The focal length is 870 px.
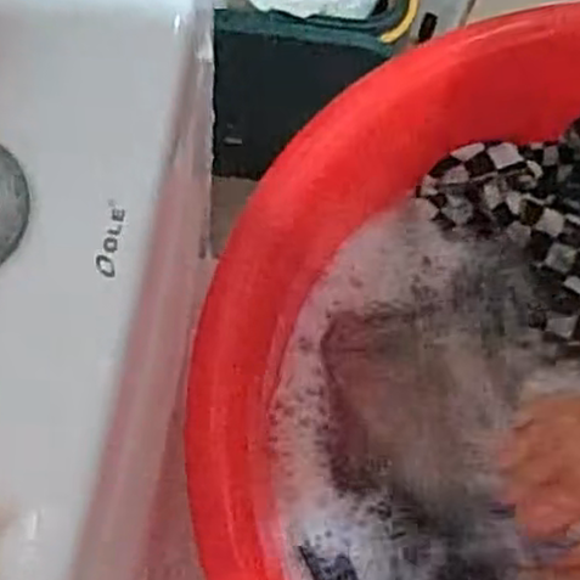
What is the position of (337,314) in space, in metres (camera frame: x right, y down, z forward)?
(0.028, 0.016, 0.518)

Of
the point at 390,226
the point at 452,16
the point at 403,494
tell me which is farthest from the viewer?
the point at 452,16

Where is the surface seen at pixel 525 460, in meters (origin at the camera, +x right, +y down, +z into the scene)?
(0.135, 0.099, 0.502)

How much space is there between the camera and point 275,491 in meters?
0.463

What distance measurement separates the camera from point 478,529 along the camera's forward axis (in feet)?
1.618

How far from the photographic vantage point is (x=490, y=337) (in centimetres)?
54.3

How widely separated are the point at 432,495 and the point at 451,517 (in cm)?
1.6

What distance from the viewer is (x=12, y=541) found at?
0.251 meters

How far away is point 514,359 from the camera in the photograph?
539mm

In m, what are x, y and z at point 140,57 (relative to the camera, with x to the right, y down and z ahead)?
(-0.058, -0.088, 0.337)

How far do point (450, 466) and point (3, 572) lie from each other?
31.5cm

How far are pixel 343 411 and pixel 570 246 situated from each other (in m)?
0.176

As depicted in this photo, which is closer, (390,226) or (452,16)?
(390,226)

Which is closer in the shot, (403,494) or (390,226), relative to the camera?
(403,494)

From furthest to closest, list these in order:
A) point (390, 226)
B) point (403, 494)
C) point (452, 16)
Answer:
point (452, 16) → point (390, 226) → point (403, 494)

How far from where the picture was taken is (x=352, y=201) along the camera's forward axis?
1.704 feet

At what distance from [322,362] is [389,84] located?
160mm

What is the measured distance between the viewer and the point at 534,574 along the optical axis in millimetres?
489

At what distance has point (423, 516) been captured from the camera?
0.487m

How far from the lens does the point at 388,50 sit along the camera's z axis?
0.623 metres

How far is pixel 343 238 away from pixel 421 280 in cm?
5.5

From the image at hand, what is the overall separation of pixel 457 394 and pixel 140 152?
0.265 metres
